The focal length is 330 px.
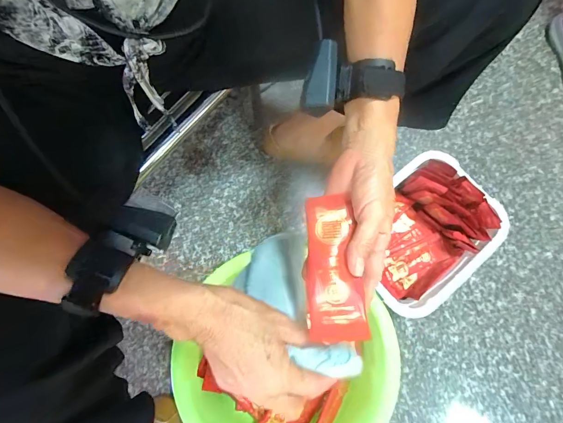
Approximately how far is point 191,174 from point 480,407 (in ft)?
2.221

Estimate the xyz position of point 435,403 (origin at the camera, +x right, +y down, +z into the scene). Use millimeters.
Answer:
(269, 335, 588)

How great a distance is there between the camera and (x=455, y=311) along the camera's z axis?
2.040ft

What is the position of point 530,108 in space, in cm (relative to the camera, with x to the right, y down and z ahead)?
(52.4, -21.7, 70.0)

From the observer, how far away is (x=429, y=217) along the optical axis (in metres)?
0.586

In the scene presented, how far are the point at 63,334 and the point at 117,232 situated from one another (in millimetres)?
105

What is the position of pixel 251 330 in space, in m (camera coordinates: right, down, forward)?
(-0.024, 0.093, 0.263)

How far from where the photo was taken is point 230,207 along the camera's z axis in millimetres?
658

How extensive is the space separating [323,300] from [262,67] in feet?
1.291

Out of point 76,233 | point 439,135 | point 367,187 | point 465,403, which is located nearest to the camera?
point 76,233

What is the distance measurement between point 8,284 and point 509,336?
0.736 meters

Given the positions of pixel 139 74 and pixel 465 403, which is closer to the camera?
pixel 139 74

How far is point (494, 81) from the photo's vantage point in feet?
2.346

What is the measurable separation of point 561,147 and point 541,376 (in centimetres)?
44.7

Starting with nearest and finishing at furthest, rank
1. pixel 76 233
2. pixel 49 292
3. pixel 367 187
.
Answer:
1. pixel 49 292
2. pixel 76 233
3. pixel 367 187

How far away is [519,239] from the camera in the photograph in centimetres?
64.6

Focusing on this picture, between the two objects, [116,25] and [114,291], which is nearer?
[114,291]

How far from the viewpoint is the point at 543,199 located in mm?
665

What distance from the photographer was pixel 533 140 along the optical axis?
68.4 cm

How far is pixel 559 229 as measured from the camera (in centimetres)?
64.9

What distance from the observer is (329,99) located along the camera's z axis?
0.323 meters

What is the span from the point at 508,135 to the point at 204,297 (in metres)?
0.721
